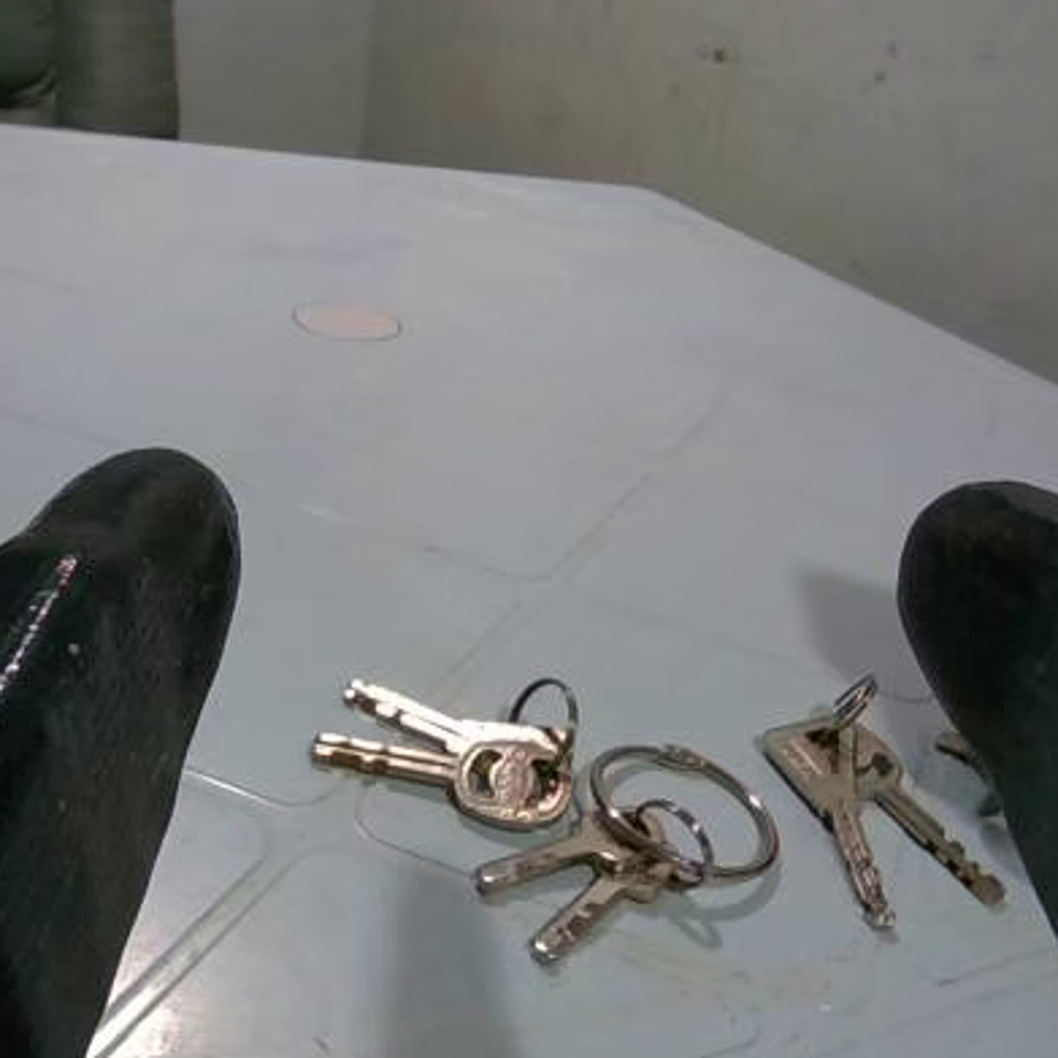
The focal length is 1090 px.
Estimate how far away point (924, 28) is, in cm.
83.5
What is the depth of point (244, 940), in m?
0.187
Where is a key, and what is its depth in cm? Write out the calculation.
Position in the image: (883, 772)
Edge pixels: (860, 750), (988, 904)
Span in pixels = sqrt((988 - 860)**2 + (904 - 750)**2) = 200 px
Real span ~ 4.3 cm
Distance from the camera = focal length * real span / span in pixels = 1090 * 4.3 / 200 = 23.4 cm
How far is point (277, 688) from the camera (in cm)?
24.9
